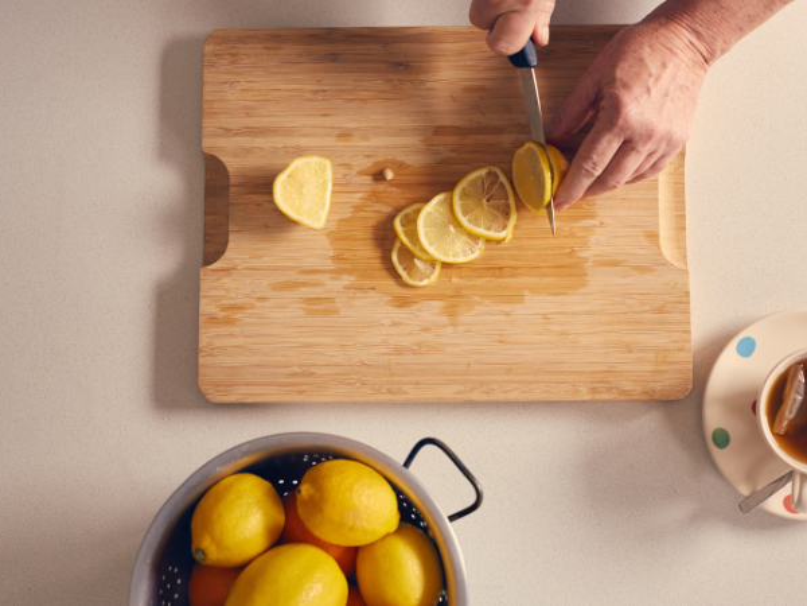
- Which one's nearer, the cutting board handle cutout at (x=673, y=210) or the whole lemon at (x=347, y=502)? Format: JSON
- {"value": "whole lemon"}
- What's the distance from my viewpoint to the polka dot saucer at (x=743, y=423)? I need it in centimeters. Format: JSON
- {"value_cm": 54.6}
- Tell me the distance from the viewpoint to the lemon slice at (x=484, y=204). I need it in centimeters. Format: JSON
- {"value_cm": 54.1}
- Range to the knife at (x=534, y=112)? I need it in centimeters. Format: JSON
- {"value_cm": 52.6}
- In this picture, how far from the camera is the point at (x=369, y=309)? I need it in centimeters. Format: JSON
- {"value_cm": 55.1}
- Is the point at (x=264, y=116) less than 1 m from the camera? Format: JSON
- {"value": true}
